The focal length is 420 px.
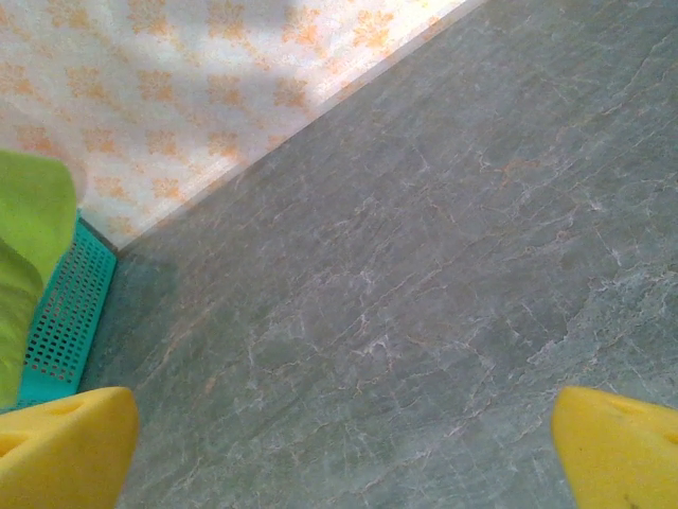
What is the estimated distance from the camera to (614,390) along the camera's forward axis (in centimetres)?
22.4

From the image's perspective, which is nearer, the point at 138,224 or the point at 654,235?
the point at 654,235

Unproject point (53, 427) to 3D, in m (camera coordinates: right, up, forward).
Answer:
(-0.050, -0.031, 0.071)

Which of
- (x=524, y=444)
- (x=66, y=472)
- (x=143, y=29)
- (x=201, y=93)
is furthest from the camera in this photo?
(x=201, y=93)

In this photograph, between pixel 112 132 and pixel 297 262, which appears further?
pixel 112 132

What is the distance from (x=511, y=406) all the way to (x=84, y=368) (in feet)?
2.08

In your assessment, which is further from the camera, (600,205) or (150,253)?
(150,253)

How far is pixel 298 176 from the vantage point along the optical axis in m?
0.54

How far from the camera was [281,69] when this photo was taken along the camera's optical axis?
0.57m

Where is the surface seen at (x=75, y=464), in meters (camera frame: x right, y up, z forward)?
(-0.048, -0.039, 0.074)

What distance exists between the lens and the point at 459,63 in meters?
0.45

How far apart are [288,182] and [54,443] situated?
1.614 ft

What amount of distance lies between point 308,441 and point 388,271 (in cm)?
15.3

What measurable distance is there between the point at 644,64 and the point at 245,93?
0.47 metres

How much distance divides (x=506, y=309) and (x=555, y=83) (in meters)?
0.21

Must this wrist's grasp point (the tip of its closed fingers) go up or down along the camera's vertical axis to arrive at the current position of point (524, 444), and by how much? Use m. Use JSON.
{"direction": "down", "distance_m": 0.076}

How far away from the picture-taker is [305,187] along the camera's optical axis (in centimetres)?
51.5

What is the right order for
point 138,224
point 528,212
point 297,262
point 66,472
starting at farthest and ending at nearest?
point 138,224
point 297,262
point 528,212
point 66,472

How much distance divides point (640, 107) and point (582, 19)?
13.2cm

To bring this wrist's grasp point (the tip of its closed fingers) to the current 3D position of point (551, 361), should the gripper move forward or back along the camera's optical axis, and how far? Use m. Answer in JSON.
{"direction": "forward", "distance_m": 0.157}

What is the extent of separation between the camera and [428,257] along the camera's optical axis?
13.65 inches

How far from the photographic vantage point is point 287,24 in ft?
1.74

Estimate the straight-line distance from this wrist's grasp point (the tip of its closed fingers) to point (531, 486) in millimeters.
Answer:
192

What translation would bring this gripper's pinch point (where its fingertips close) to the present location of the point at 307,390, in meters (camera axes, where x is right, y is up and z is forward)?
(-0.031, -0.084, 0.258)

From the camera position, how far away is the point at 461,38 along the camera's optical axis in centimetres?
47.4

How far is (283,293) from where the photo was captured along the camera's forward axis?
438 mm

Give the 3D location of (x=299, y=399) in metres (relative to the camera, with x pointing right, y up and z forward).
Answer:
(-0.038, -0.127, 0.353)
